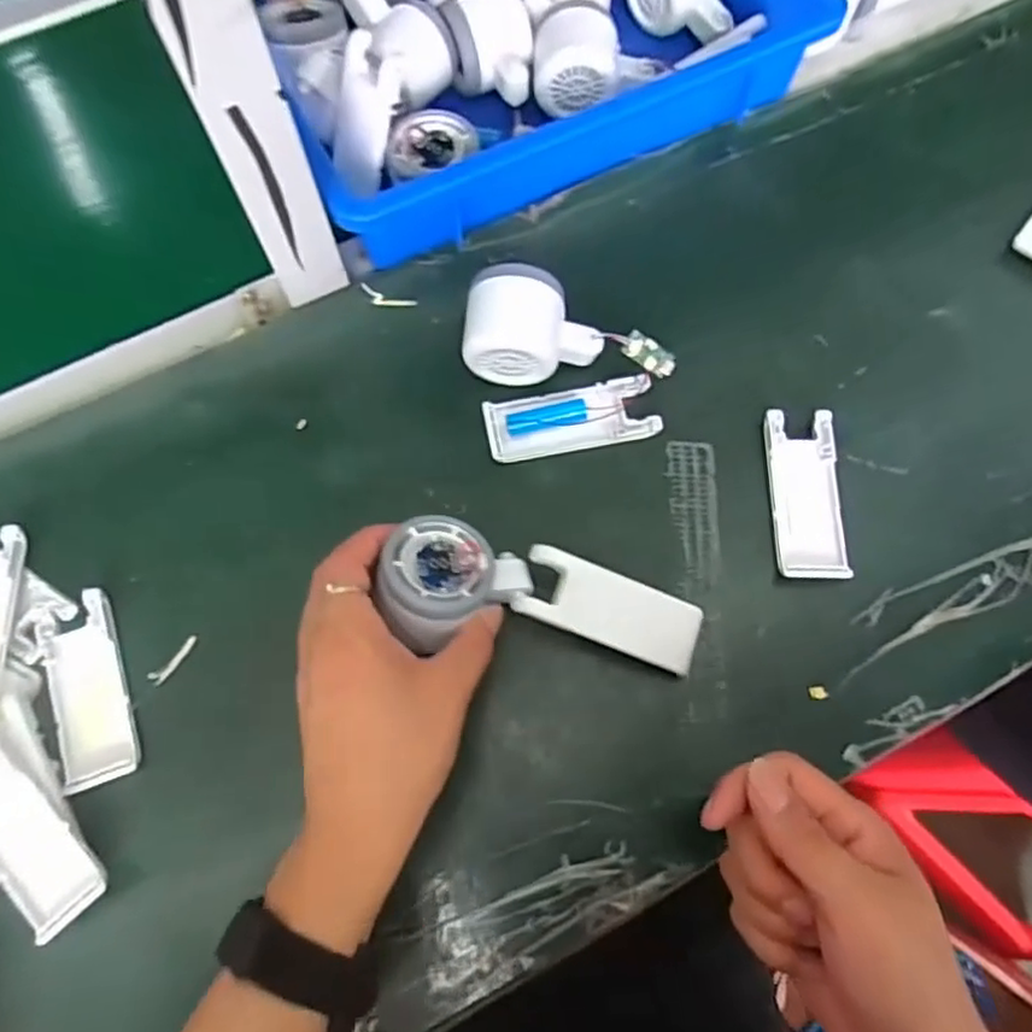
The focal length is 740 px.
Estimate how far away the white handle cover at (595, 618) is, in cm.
39.9
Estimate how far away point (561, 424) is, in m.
0.447
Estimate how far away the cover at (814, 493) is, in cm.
43.6
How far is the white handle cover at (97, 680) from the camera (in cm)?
40.4
